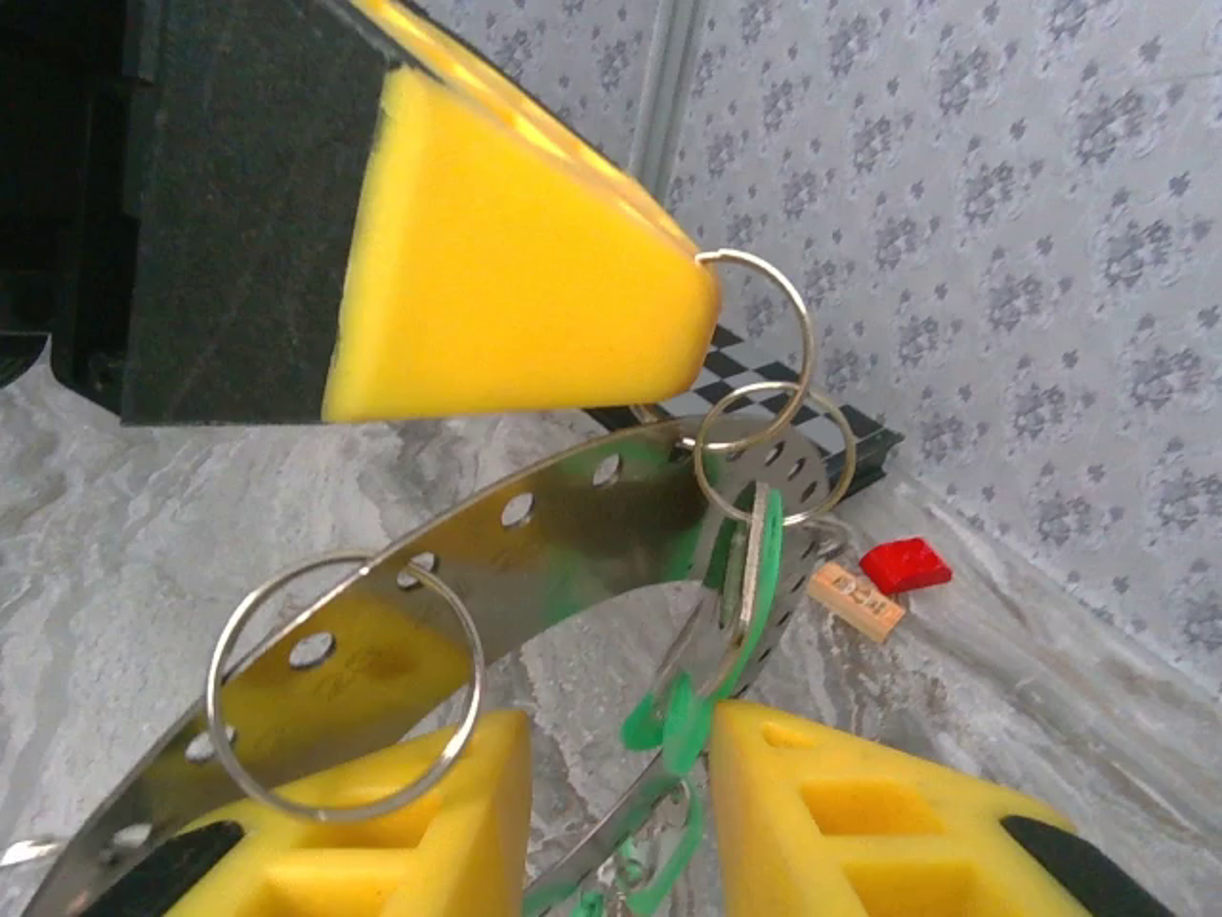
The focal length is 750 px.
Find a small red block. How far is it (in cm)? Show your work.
Pixel: (902, 562)
Edge pixels: (899, 539), (911, 591)
Apparent size = sqrt((911 - 899)^2 + (591 - 539)^2) = 53 px
Actual size: about 3.8 cm
Distance from the camera = focal length * actual size / apparent size = 750 * 3.8 / 53 = 53.8 cm
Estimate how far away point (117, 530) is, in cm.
44.7
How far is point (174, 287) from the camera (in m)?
0.082
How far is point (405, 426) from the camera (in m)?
0.581
